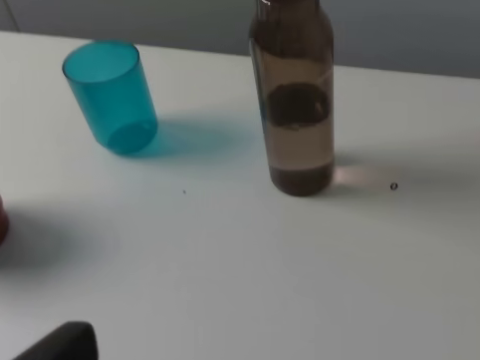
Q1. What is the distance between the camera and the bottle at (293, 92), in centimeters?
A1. I'd estimate 43.4 centimeters.

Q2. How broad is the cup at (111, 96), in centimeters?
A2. The cup at (111, 96): about 6.0 centimeters.

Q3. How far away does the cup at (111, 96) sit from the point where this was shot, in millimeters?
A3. Its depth is about 516 millimeters.

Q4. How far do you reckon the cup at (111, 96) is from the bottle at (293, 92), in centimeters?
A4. It comes to 17.7 centimeters.

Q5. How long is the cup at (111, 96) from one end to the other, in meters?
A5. About 0.104 meters, I think.

